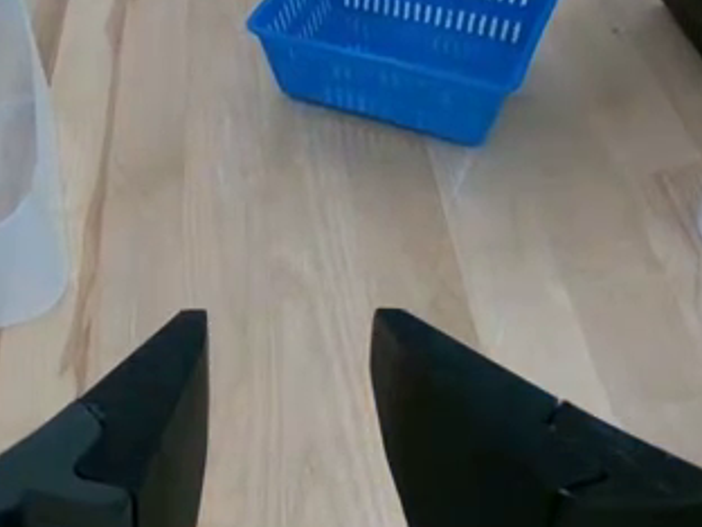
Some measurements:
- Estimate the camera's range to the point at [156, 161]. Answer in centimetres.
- about 41.6 cm
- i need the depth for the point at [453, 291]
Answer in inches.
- about 14.4 in
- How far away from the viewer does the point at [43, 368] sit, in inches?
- about 13.3 in
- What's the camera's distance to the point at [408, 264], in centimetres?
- about 37.6 cm
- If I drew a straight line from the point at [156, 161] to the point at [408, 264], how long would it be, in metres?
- about 0.159 m
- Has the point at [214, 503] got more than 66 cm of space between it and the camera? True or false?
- false
